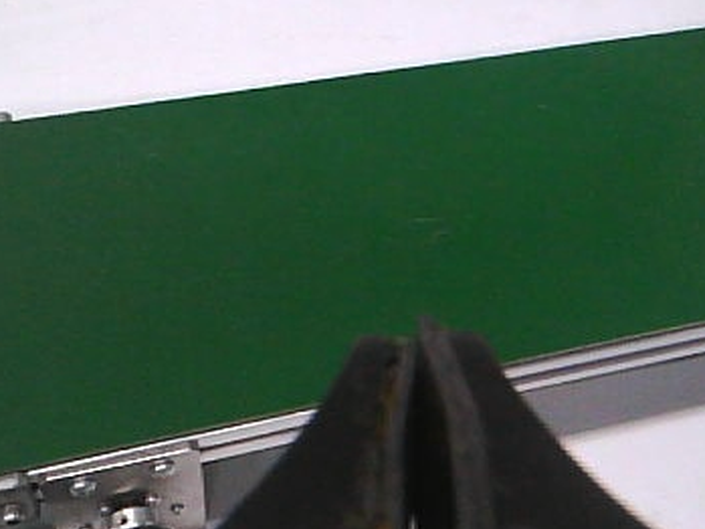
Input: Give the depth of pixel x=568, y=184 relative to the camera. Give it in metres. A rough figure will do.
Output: ~0.39 m
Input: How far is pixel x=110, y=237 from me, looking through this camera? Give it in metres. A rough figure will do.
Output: ~0.37 m
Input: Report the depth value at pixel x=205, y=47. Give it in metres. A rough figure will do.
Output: ~0.53 m
